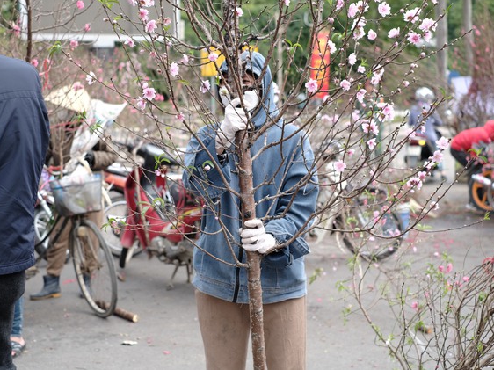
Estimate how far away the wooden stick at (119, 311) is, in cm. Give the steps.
Edges: (95, 302), (137, 320)
Real span ≈ 35.6 cm
Span in pixels = √((137 - 95)² + (320 - 302)²) = 46 px
Focal length ≈ 790 px
Depth = focal length · real span / span in pixels = 790 · 35.6 / 46 = 611.4 cm
